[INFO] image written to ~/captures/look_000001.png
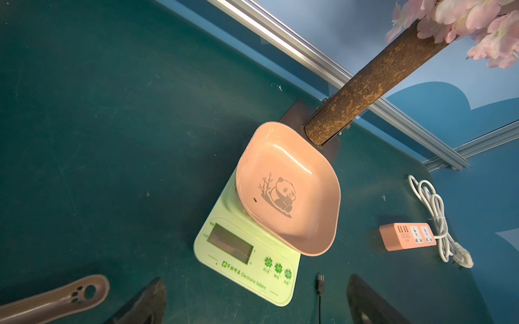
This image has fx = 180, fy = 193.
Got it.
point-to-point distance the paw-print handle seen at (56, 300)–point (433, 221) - 28.9 inches
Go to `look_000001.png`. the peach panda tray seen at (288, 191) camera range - 9.8 inches
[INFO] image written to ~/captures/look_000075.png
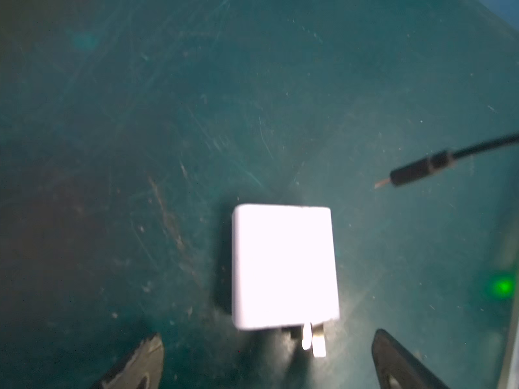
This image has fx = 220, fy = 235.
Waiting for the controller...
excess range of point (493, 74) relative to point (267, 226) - 4.6 inches
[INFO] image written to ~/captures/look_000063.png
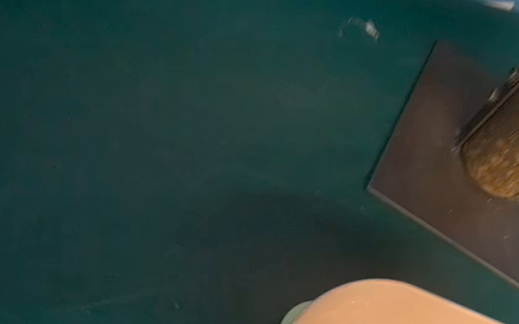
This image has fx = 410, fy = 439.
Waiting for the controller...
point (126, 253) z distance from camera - 8.8 inches
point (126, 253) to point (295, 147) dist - 4.1 inches
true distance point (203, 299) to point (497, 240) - 7.3 inches
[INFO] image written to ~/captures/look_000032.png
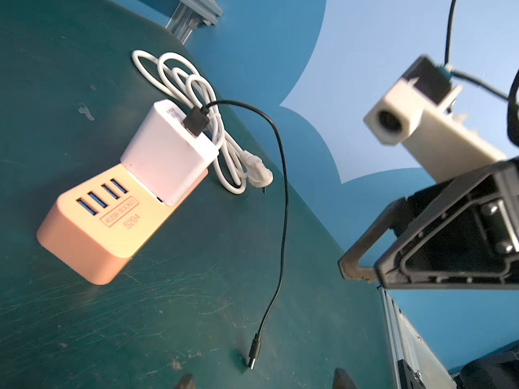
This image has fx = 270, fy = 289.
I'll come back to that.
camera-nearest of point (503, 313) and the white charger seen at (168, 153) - the white charger seen at (168, 153)
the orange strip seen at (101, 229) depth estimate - 5.9 inches
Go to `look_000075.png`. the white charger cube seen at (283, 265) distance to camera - 3.7 inches
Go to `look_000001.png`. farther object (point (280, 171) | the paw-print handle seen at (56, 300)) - point (280, 171)
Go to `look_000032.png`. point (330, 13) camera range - 19.9 inches
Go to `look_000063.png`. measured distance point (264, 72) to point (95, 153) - 4.1 inches
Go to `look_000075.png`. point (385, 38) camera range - 7.6 inches
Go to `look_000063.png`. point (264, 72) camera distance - 10.8 inches
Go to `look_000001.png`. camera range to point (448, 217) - 23.6 inches
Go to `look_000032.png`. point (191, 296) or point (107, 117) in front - point (191, 296)
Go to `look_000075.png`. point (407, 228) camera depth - 5.7 inches
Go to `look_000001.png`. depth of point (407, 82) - 17.6 inches
